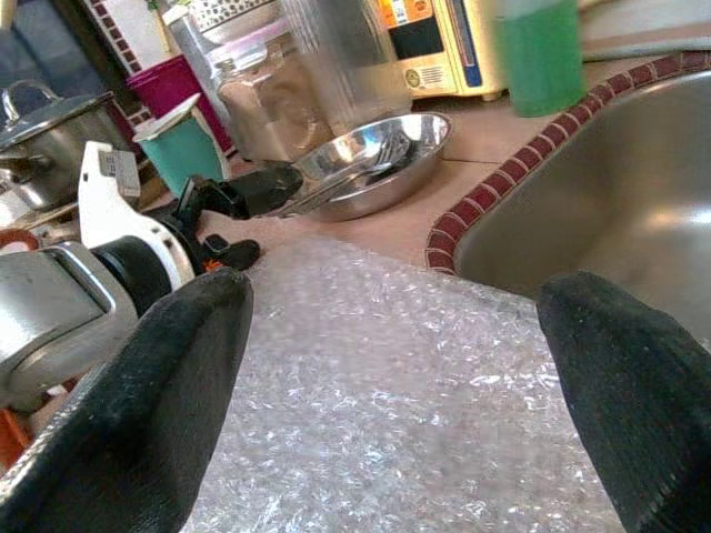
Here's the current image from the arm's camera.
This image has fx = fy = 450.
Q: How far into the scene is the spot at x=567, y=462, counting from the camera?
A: Its depth is about 12.4 centimeters.
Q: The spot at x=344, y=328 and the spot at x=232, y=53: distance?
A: About 36.6 centimeters, straight-line.
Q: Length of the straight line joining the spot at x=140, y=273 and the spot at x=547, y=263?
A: Somewhere around 29.8 centimeters.
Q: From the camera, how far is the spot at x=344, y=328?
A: It's about 21.6 centimeters away.
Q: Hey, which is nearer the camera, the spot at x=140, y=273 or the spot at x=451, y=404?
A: The spot at x=451, y=404 is in front.
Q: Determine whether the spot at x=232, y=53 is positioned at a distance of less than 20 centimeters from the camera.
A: No.
